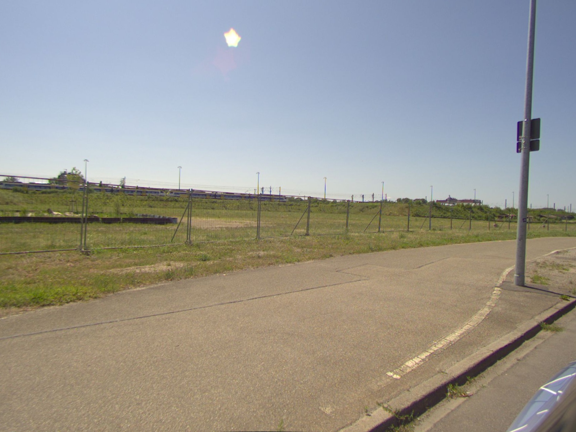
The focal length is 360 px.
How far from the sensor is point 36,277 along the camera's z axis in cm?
609

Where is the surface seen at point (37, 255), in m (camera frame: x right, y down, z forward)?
(-6.46, 0.98, 8.82)

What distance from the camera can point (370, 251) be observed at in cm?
1194

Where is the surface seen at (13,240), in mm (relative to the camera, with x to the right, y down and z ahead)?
(-9528, 809, 11814)

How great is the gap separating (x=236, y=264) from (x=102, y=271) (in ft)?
9.54

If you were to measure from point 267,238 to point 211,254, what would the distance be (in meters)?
5.35

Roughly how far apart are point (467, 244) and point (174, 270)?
1408 cm

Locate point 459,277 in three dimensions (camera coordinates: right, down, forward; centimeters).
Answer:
(383, 132, 830)

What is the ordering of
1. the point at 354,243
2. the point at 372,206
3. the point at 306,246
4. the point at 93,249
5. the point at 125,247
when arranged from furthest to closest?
the point at 372,206, the point at 354,243, the point at 306,246, the point at 125,247, the point at 93,249

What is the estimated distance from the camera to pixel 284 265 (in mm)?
8692

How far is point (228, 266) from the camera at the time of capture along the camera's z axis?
7.87 metres

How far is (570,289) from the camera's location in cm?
778

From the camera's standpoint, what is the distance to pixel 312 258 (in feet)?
32.5

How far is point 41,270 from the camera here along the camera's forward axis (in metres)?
6.77

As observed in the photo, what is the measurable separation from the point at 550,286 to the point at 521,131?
3.22 meters

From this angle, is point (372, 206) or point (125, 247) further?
point (372, 206)

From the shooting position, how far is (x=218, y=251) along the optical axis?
10.6 m

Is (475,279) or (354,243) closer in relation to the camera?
(475,279)

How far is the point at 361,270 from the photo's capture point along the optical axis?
27.6 ft

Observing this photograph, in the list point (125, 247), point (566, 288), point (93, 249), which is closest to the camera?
point (566, 288)

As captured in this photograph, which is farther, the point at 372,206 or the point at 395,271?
the point at 372,206

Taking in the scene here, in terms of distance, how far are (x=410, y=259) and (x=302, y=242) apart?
15.7 feet

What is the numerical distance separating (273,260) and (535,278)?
19.8ft
